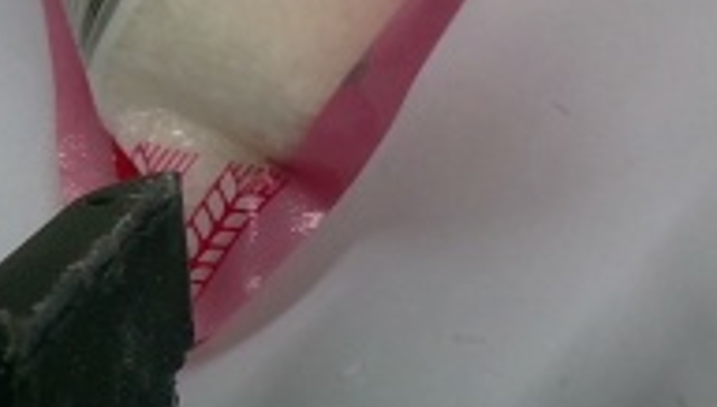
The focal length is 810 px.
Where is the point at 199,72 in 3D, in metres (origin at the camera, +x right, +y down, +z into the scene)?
(-0.022, -0.018, 0.114)

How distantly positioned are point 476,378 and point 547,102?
0.05 metres

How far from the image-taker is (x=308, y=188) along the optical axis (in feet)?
0.40

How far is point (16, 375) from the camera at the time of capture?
0.07 m

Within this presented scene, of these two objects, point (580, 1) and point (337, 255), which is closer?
point (337, 255)

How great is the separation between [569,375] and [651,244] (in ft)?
0.09

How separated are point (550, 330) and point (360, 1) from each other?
5.9 cm

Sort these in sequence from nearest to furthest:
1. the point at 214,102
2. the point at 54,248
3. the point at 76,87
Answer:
the point at 54,248 → the point at 214,102 → the point at 76,87

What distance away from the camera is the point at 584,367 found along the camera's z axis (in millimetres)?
122

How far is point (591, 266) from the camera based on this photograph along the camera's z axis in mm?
129

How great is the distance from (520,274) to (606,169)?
1.01 inches

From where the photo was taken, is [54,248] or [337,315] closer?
[54,248]

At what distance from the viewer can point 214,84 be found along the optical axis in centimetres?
11.5

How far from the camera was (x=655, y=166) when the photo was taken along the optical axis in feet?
0.45

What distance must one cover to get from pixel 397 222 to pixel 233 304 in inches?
1.16

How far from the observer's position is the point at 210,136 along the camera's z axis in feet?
0.40

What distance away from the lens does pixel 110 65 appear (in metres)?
0.12

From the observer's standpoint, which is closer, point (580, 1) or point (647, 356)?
point (647, 356)

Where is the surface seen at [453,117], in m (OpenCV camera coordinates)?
(0.017, -0.015, 0.143)

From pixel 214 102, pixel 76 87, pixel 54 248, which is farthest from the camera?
pixel 76 87

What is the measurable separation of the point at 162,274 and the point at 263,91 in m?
0.03

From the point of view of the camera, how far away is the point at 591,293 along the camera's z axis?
127mm

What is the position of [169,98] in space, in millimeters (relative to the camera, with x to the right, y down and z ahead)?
(-27, -15, 119)
